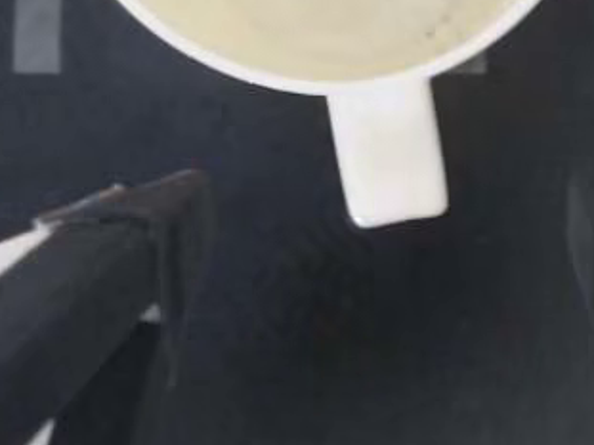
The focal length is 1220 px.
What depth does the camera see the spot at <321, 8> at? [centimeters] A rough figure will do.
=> 25 centimeters
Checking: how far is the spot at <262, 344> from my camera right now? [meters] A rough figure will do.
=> 0.26 meters
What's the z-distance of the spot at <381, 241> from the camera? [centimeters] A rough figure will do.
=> 26 centimeters
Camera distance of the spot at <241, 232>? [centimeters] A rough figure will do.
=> 26 centimeters
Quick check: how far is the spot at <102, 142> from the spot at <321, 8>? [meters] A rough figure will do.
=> 0.05 meters
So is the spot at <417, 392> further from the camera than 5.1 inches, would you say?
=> yes
